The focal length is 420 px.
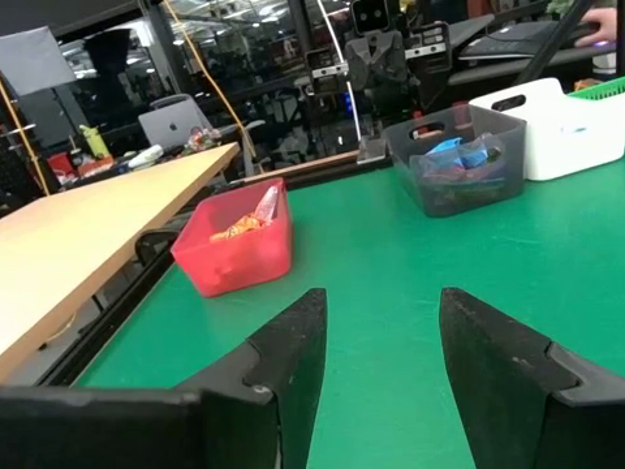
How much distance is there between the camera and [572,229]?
0.393 m

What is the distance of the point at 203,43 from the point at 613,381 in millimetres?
3070

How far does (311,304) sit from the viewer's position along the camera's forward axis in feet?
0.310

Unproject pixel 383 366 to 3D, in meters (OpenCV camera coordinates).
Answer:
(0.053, 0.098, 0.310)

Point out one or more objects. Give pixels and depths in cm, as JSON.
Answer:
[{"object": "red bin", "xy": [232, 259], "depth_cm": 46.4}, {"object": "white bin", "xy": [577, 142], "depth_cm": 47.8}, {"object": "grey bin", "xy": [466, 193], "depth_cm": 48.4}]

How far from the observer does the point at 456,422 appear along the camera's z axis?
25.0 centimetres

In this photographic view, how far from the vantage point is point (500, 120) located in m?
0.520

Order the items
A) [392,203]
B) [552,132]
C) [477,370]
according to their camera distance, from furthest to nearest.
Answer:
[392,203], [552,132], [477,370]

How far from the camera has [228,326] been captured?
425 millimetres

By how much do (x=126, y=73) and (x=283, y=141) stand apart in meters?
1.071

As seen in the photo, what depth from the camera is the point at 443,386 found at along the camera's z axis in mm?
278

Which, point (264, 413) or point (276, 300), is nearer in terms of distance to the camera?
point (264, 413)

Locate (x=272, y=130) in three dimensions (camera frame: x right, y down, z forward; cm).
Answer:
(-27.2, -72.1, 296.3)

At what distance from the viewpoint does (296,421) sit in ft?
0.234

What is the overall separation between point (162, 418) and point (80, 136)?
9.733 feet

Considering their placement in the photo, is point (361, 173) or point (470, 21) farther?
point (470, 21)

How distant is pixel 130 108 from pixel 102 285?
2496 mm

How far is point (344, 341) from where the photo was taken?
34.8cm
